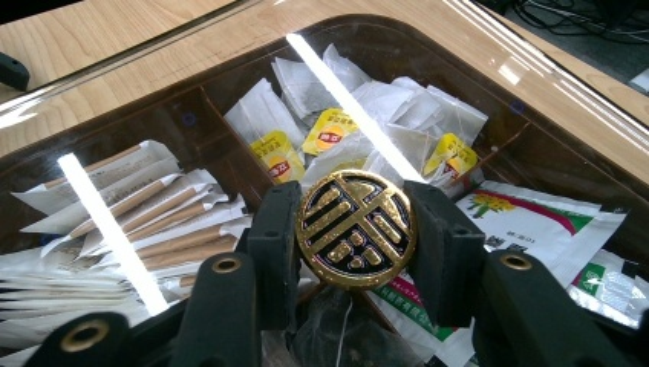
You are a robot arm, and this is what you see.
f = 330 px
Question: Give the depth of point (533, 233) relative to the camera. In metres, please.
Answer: 0.150 metres.

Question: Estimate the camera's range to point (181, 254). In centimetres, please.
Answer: 14.2 centimetres.

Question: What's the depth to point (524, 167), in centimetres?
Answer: 18.4 centimetres.

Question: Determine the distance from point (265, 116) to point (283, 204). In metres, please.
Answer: 0.108 metres.

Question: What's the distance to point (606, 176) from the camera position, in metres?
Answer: 0.154 metres.

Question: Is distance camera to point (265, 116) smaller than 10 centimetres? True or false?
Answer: False.

